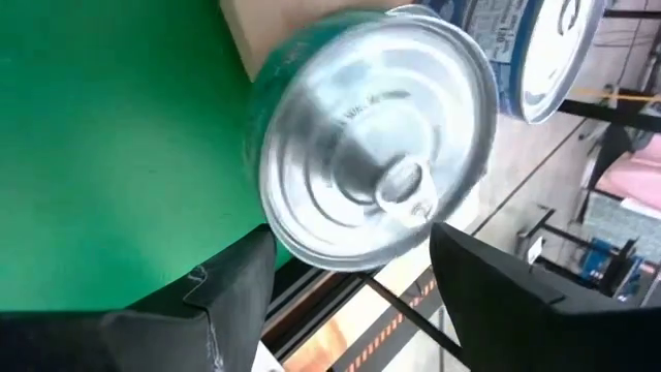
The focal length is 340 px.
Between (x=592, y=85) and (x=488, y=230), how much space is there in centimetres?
180.5

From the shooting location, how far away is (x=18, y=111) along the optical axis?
0.128 meters

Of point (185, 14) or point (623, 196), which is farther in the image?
point (623, 196)

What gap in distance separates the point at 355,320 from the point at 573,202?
5.583 m

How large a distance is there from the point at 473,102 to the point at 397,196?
44mm

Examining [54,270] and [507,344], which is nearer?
[507,344]

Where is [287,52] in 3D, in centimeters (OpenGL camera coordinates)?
(-1.3, 4.0, -10.1)

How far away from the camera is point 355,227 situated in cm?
11.8

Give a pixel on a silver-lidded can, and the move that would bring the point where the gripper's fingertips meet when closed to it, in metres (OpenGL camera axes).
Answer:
[377, 134], offset (0.005, 0.034, 0.004)

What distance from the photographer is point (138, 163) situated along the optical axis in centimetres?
16.3

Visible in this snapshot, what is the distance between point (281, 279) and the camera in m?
0.250

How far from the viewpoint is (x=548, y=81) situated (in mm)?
177

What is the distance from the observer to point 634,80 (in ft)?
12.517

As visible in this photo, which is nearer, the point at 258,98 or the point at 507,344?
the point at 507,344

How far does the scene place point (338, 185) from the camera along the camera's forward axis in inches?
4.24

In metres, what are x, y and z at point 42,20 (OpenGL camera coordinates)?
(-0.105, 0.060, -0.123)

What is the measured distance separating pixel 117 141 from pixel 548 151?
390.0cm

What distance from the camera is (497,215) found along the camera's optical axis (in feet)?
9.977
